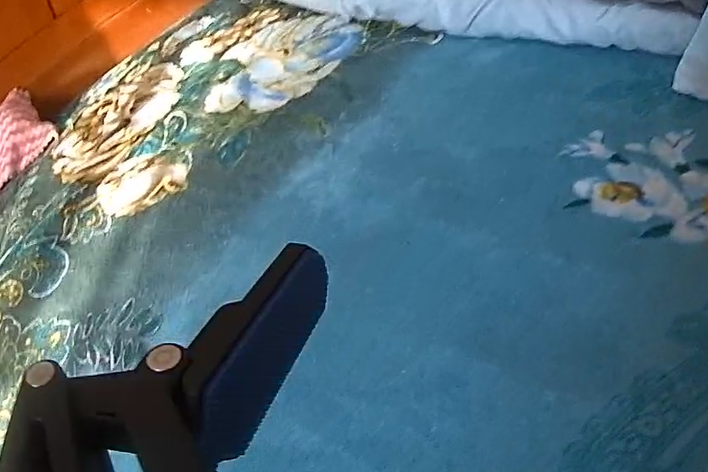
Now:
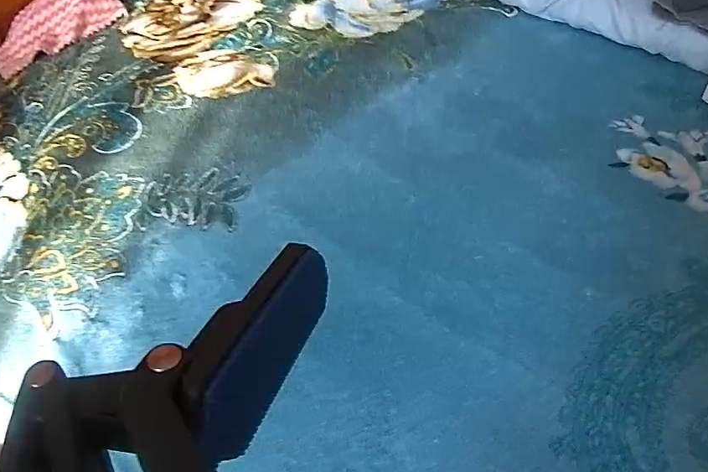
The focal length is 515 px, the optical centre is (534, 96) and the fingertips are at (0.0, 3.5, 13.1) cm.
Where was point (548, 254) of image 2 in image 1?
[493, 350]
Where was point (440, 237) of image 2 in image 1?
[360, 349]
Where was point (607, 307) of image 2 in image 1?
[579, 412]
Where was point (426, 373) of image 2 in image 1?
out of view
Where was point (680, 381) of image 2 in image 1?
out of view
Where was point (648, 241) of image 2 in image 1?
[625, 305]
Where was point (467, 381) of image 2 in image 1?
out of view
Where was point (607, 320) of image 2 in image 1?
[579, 432]
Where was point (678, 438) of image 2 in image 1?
out of view
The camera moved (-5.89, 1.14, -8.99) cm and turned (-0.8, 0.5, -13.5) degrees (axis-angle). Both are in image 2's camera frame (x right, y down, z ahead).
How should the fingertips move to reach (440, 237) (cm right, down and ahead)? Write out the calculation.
Same point in image 1: (360, 349)
Lens distortion: too large to triangulate
Depth ≈ 32.4 cm
Right of the camera ≈ -6.2 cm
Down from the camera ≈ 9.2 cm
Offset = (right, down, depth) - fingertips = (-6.2, 9.2, 32.4) - (0.0, 3.5, 13.1) = (-6.2, 5.7, 19.3) cm
If I closed now, would that point be between the fingertips? no
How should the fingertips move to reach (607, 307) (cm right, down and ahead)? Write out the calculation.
Same point in image 1: (579, 412)
Lens distortion: too large to triangulate
Depth ≈ 28.8 cm
Right of the camera ≈ 4.4 cm
Down from the camera ≈ 12.6 cm
Offset = (right, down, depth) - fingertips = (4.4, 12.6, 28.8) - (0.0, 3.5, 13.1) = (4.4, 9.1, 15.7) cm
If I closed now, would that point be between the fingertips? no
